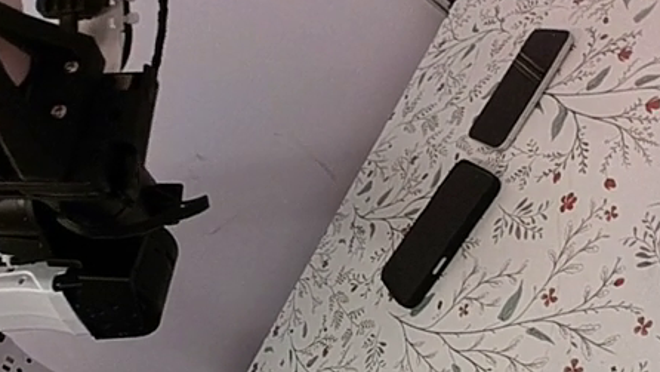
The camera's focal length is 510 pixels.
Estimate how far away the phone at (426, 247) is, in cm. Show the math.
Real span: about 15.0 cm
Endpoints: (393, 295), (483, 168)
Span in pixels = sqrt((483 - 393)^2 + (295 - 168)^2) = 156 px
Depth = focal length * real span / span in pixels = 510 * 15.0 / 156 = 49.0 cm
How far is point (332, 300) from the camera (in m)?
0.61
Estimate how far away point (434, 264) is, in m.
0.46
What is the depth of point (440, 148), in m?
0.57
